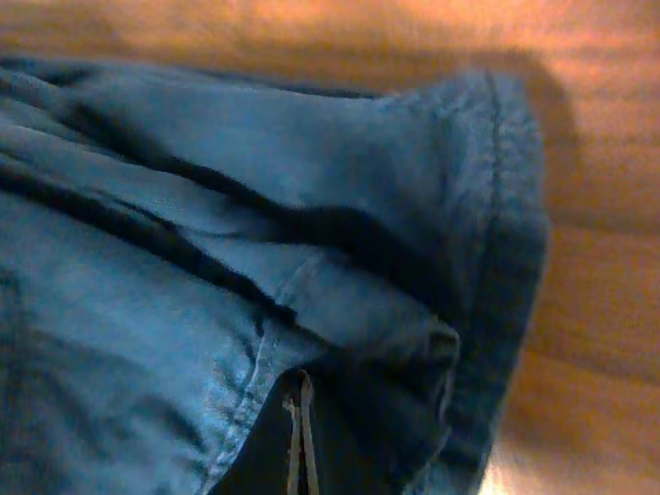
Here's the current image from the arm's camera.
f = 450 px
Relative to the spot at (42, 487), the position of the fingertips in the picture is higher.
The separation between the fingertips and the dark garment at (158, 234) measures 6.2 cm.
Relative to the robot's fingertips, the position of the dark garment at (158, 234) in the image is higher.
